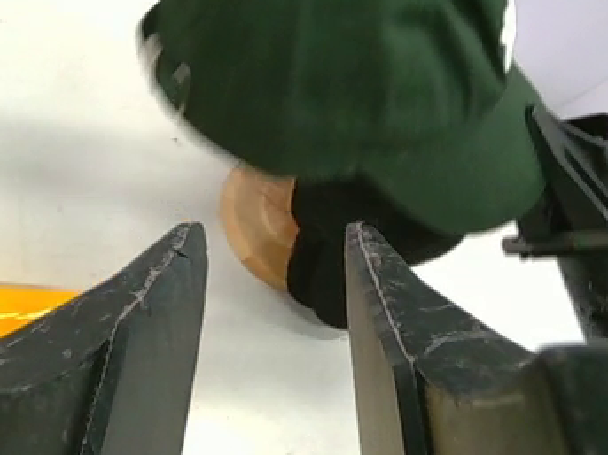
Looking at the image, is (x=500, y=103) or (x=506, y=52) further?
(x=500, y=103)

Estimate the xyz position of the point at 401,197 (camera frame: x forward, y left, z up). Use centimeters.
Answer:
(33.8, -4.7, 1.5)

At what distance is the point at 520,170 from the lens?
1.231 ft

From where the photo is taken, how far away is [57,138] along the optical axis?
61.5 centimetres

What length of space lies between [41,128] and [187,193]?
14.6 cm

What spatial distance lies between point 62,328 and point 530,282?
894 millimetres

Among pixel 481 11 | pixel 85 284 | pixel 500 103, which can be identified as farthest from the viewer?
pixel 85 284

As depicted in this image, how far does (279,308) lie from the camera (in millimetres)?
682

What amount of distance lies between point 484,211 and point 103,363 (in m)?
0.315

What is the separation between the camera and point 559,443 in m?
0.036

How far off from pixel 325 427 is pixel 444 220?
1.186ft

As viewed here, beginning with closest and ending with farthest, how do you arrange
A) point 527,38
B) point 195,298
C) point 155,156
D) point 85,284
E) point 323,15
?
1. point 195,298
2. point 323,15
3. point 85,284
4. point 155,156
5. point 527,38

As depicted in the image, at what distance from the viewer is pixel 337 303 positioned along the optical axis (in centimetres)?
64.2

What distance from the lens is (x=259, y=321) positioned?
0.665 m

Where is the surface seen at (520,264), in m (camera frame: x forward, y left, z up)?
(0.918, -0.282, -0.047)

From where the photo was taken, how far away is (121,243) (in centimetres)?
61.4

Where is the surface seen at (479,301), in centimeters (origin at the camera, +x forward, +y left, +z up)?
(84.9, -21.1, -8.8)

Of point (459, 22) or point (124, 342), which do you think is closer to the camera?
point (124, 342)

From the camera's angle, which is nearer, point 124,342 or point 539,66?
point 124,342

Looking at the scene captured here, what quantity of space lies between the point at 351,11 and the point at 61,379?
0.231 metres

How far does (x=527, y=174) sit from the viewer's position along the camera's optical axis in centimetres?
38.1

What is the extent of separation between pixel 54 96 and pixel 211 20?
38.6 cm

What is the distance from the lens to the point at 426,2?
10.96 inches
